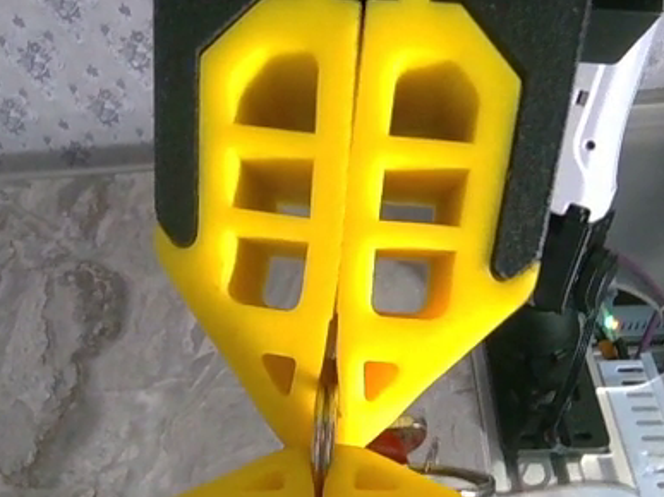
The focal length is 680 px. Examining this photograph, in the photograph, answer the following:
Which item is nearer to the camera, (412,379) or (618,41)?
(412,379)

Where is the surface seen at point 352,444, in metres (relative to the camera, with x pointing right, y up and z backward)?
(0.003, -0.027, -0.094)

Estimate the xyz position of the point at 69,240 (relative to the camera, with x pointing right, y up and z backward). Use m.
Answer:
(-0.257, 0.008, -0.648)

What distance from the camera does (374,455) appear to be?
8.7 cm

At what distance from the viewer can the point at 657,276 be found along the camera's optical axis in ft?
1.805

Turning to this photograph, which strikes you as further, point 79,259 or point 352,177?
point 79,259

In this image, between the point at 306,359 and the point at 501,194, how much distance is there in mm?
34

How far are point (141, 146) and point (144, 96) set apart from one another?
0.070m

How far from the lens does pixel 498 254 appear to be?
87 mm

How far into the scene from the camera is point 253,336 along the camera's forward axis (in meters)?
0.091

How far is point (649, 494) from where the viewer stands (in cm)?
43.1

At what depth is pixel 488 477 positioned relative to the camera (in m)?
0.444

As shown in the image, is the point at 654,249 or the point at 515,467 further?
the point at 654,249

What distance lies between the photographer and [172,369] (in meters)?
0.530

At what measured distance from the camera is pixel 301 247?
91 millimetres

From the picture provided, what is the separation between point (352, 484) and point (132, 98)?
0.733 metres

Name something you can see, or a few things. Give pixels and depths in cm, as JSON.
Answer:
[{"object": "slotted rail", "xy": [657, 460], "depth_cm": 44.6}]

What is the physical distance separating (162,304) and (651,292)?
0.399 m
